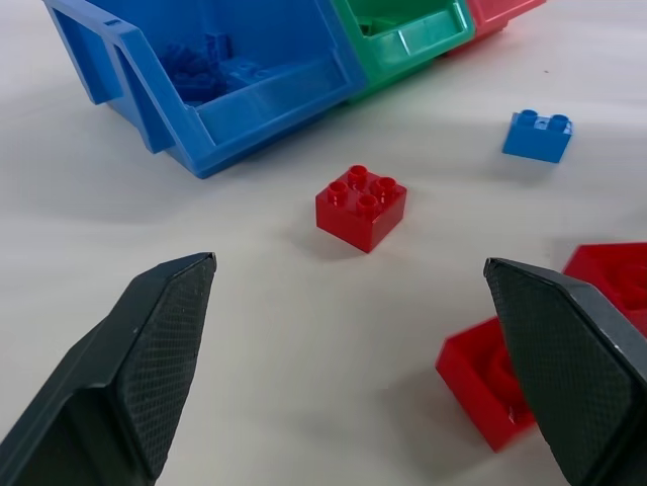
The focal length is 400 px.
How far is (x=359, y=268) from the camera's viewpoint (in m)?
0.174

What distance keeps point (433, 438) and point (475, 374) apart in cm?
2.4

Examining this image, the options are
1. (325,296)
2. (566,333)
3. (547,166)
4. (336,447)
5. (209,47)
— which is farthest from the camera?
(209,47)

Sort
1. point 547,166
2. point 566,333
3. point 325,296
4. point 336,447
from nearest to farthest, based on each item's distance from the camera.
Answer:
point 566,333 → point 336,447 → point 325,296 → point 547,166

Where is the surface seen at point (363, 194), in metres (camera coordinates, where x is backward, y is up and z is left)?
(-0.179, 0.022, -0.018)

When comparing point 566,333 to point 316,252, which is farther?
point 316,252

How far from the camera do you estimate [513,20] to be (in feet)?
1.248

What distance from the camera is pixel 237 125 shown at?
0.678ft

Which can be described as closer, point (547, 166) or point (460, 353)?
point (460, 353)

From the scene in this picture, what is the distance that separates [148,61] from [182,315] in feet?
0.511

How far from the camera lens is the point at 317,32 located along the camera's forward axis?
24.5 centimetres

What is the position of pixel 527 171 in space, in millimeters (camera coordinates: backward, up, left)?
(-220, 41, -114)

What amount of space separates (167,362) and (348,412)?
0.245 feet

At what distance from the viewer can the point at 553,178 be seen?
0.214 meters

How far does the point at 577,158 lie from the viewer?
22.6 centimetres

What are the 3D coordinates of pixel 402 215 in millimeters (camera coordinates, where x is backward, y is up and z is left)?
(-196, 15, -39)

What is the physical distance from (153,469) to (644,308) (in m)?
0.150

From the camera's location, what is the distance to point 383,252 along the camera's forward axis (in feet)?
0.591

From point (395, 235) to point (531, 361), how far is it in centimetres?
11.1

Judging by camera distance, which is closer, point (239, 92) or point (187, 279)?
point (187, 279)

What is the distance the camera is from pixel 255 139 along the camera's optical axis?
21.2cm

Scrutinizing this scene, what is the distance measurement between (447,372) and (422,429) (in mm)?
20

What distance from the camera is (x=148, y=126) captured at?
0.219 meters
